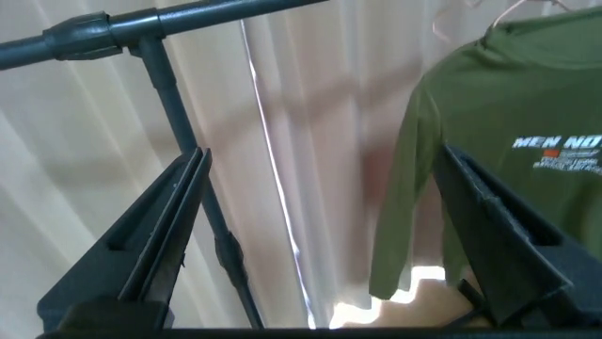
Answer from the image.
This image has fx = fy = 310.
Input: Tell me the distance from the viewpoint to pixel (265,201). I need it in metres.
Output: Maybe 0.735 metres.
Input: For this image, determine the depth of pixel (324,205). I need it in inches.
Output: It's 30.9 inches away.
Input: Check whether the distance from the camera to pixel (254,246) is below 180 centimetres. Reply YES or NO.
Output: YES.
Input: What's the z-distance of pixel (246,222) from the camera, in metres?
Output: 0.738 metres from the camera.
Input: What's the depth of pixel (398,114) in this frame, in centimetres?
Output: I'd estimate 73.9 centimetres.
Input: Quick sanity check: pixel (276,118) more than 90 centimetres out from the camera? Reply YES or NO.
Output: NO.
